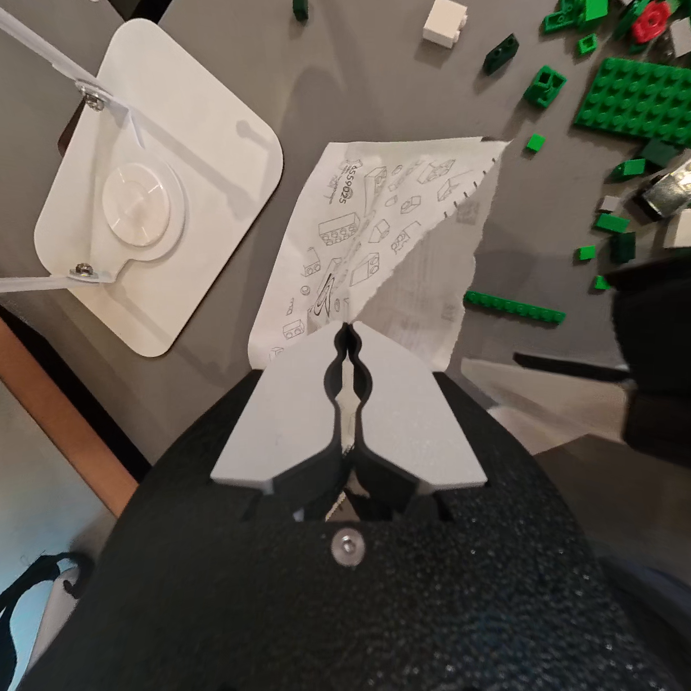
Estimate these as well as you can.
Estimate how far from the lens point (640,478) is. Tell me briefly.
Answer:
Estimated at 0.206 metres.
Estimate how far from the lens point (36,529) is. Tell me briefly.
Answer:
Estimated at 0.285 metres.
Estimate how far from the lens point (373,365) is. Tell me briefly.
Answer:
Estimated at 0.098 metres.
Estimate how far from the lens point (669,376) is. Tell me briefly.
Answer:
Estimated at 0.074 metres.
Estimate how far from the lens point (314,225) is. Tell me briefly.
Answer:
Estimated at 0.210 metres.
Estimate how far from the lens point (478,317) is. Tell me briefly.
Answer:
Estimated at 0.209 metres.
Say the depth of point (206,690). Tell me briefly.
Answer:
It's 0.036 metres away.
